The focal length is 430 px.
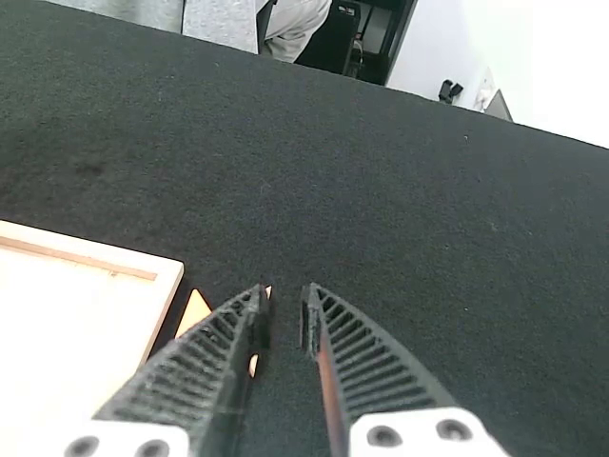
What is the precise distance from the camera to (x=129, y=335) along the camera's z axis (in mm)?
200

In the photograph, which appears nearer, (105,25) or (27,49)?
(27,49)

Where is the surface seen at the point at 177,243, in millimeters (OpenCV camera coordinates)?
(-68, 12, 240)

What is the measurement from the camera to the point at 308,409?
0.194 m

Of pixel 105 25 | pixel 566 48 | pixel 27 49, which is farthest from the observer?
pixel 566 48

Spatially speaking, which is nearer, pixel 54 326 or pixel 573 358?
pixel 54 326

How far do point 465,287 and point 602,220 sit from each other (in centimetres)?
13.7

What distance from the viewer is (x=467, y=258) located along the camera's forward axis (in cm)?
26.5

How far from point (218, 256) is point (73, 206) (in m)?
0.089

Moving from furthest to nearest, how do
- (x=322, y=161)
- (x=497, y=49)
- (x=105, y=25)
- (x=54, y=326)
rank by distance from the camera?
(x=497, y=49) → (x=105, y=25) → (x=322, y=161) → (x=54, y=326)

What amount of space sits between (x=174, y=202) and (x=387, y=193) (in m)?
0.138

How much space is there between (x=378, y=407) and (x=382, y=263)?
0.168 meters

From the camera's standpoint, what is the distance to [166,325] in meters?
0.210

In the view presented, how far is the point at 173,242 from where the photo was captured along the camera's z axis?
241 millimetres

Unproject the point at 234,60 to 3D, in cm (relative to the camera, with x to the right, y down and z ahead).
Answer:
(-5.5, -13.7, 36.7)

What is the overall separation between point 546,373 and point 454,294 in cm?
5.8

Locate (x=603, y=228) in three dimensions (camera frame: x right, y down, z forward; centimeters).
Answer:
(21.1, 0.5, 30.1)

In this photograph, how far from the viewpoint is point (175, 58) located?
0.357 meters

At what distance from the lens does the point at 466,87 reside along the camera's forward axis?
87.1 cm

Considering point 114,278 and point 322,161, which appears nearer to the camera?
point 114,278

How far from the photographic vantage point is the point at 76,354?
193mm

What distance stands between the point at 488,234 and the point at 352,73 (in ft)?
2.455

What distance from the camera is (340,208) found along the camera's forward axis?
27.6 centimetres
